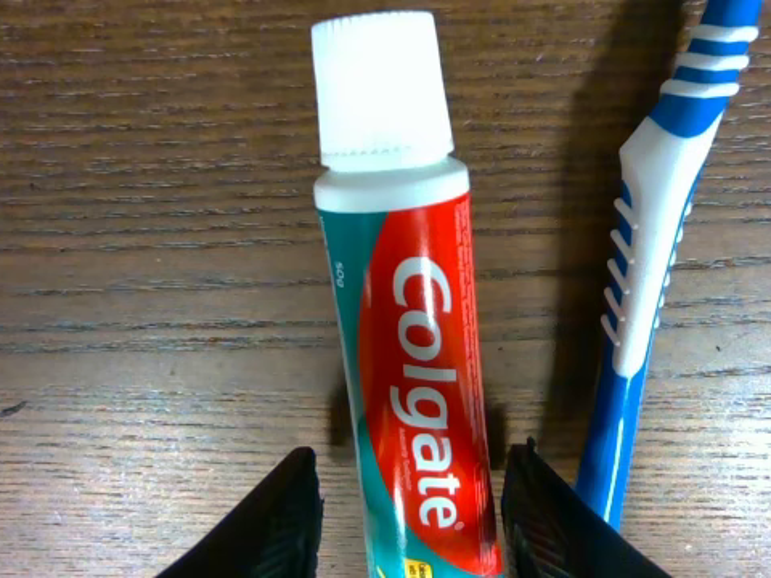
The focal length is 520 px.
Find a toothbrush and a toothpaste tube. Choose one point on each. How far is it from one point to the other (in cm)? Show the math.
Toothbrush: pixel (665, 150), depth ≈ 7.4 cm
Toothpaste tube: pixel (391, 191), depth ≈ 6.8 cm
Difference across the image ≈ 3.9 cm
Depth difference = 7.4 − 6.8 = 0.6 cm
Straight-line distance = √(difference across the image² + depth difference²) = √(3.9² + 0.6²) = 3.9 cm
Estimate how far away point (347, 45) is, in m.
0.07
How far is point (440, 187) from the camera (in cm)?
6.9
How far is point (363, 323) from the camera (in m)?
0.07
